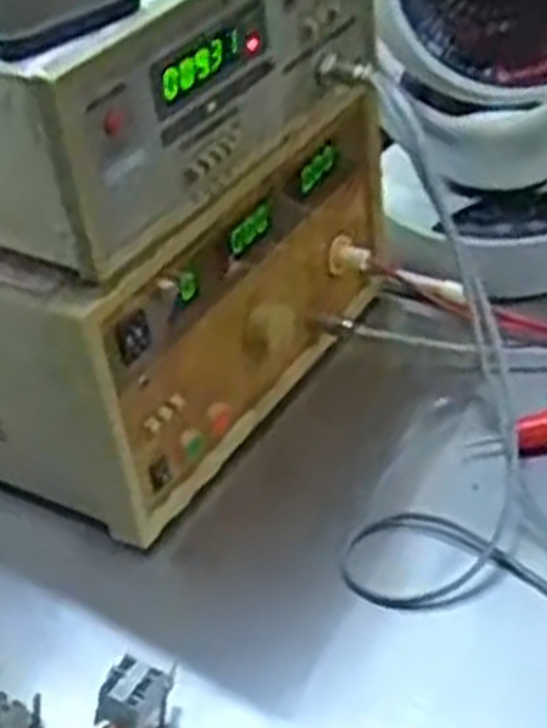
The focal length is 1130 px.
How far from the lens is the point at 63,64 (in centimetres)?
52.3

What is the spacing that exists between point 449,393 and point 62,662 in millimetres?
313

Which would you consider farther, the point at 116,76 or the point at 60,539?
the point at 60,539

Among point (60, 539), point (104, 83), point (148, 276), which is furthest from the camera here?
point (60, 539)

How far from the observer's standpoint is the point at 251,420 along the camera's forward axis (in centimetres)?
75.8

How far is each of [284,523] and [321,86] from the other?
0.27 m

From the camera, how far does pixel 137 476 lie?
649 mm

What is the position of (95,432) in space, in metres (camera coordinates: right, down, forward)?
(-0.099, 0.038, 0.620)

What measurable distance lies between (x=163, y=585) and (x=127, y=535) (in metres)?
0.04

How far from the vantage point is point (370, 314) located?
2.861ft

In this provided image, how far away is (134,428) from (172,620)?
12.8cm

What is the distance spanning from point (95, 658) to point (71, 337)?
0.602 ft

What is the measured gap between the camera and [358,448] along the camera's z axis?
0.75m

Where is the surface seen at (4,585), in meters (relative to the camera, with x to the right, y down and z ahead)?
(-0.165, 0.135, 0.672)

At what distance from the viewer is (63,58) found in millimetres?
525

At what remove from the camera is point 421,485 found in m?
0.70

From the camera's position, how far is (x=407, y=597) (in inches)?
25.07

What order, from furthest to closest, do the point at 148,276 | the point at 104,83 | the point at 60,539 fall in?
the point at 60,539 → the point at 148,276 → the point at 104,83

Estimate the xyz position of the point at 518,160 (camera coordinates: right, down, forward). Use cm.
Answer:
(19.1, -15.8, 91.9)

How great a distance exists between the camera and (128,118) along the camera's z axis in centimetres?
56.7

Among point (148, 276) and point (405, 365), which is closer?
point (148, 276)

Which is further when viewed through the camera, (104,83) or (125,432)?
(125,432)

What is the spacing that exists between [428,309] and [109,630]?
0.35 meters
